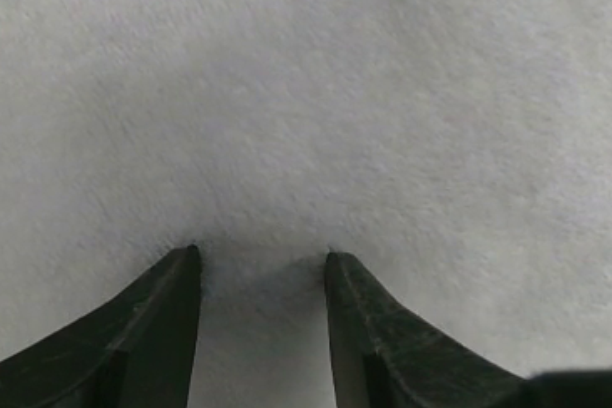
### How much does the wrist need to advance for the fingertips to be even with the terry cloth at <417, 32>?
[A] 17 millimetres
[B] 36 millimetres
[B] 36 millimetres

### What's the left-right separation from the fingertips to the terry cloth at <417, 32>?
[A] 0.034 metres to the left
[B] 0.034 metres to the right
[B] 0.034 metres to the right

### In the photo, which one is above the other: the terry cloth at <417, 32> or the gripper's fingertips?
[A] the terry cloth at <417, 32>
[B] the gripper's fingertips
[A] the terry cloth at <417, 32>

